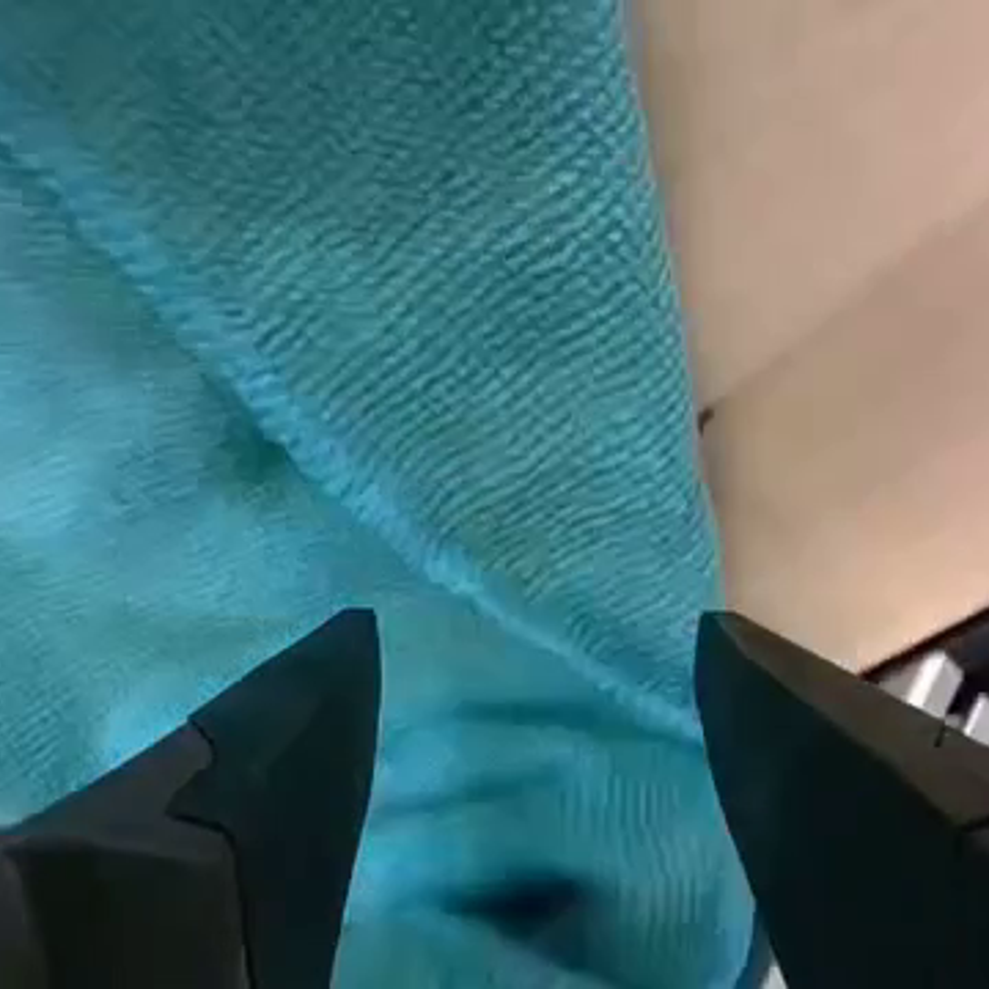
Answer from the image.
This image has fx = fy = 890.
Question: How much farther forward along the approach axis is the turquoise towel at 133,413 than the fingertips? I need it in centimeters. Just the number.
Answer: 1.6

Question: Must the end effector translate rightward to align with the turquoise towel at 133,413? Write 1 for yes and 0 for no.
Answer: 0

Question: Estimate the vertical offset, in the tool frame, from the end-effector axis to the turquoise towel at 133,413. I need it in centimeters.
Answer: up: 2.7

